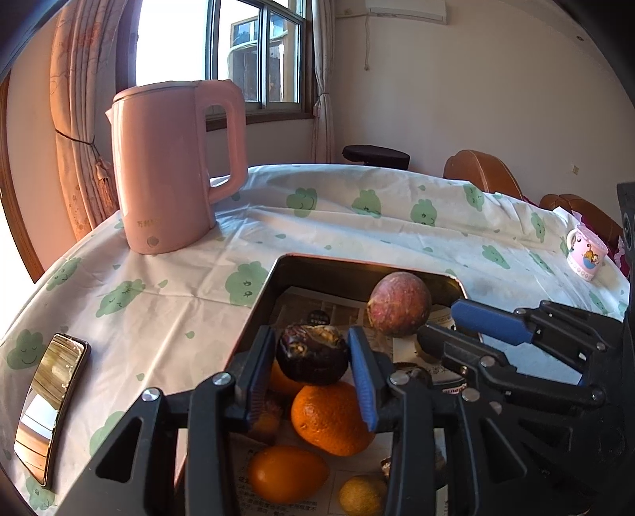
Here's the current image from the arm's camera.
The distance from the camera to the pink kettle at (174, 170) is 24 cm.
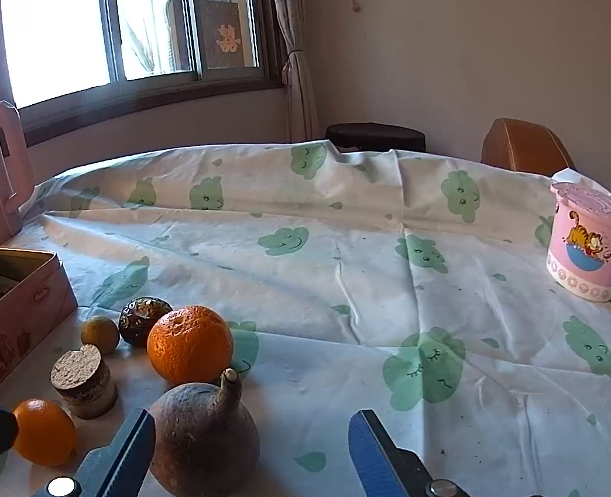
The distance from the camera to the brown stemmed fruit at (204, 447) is 11 cm.
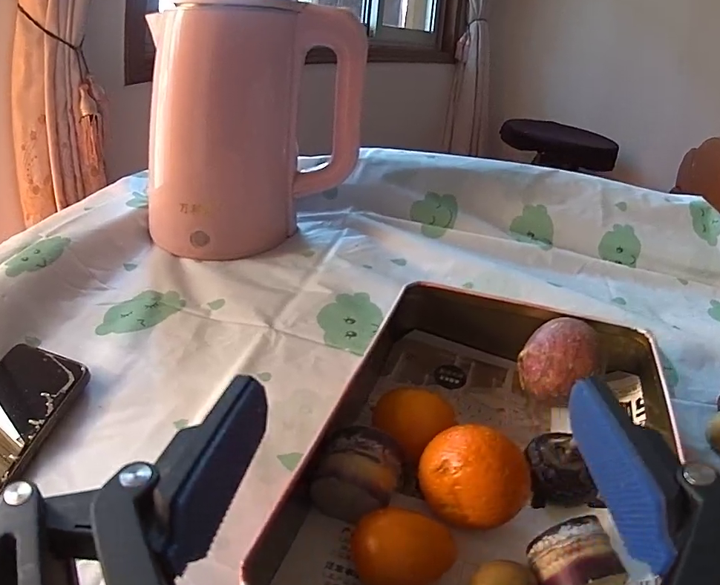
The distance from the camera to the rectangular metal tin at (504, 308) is 25 cm.
